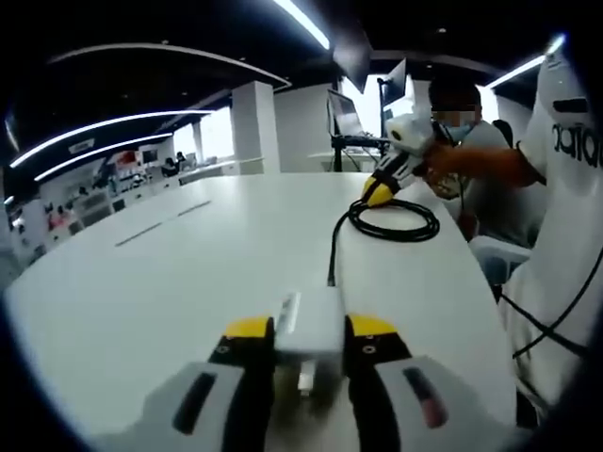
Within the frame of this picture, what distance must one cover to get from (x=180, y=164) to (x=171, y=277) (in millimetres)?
5156

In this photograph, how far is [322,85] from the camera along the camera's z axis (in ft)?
13.216

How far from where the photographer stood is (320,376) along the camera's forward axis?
0.071 metres

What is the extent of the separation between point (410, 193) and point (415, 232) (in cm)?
24.2

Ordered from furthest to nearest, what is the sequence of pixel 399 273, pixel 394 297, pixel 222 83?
1. pixel 222 83
2. pixel 399 273
3. pixel 394 297

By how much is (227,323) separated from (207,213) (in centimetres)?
33.3

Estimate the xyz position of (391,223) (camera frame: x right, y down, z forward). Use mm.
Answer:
(128, -2, 277)

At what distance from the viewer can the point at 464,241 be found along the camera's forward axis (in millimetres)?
201

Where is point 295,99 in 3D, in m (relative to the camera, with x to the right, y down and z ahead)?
(-0.266, -3.273, 4.435)

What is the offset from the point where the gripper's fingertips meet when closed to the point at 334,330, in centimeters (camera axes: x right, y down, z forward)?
(1.6, -0.1, -4.1)

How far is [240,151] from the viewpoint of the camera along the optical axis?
4.309 meters

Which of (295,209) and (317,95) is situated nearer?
(295,209)

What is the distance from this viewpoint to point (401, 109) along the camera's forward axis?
344.9cm

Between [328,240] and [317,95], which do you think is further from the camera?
[317,95]

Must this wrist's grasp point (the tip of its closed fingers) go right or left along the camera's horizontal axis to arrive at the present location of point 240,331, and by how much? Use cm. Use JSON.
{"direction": "left", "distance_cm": 2.9}

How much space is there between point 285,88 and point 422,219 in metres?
5.548

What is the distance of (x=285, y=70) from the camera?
3364mm

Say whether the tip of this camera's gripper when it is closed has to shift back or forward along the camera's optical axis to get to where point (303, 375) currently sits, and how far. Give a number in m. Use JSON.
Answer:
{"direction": "back", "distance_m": 0.058}

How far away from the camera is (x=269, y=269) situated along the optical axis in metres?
0.198

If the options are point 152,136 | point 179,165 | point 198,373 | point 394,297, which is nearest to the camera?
point 198,373

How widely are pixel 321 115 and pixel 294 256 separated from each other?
195.25 inches

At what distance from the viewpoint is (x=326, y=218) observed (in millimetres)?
314

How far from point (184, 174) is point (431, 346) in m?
3.110

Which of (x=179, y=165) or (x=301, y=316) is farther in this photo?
(x=179, y=165)

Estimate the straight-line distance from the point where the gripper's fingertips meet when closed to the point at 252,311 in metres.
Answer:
0.049

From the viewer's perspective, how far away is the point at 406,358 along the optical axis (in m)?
0.057

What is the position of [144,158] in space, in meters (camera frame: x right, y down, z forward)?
(-4.104, -1.683, 3.597)
